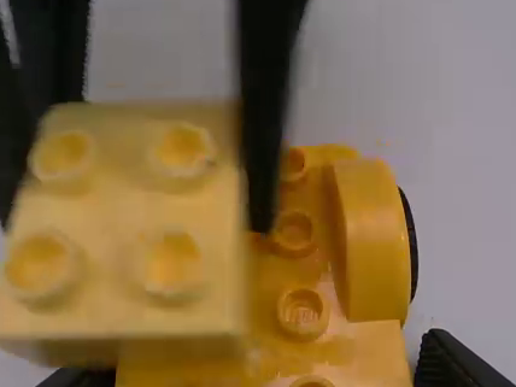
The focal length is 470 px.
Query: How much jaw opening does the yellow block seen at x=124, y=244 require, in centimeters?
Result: 3.2 cm or so.
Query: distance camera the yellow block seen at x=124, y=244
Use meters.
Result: It's 0.063 m away.
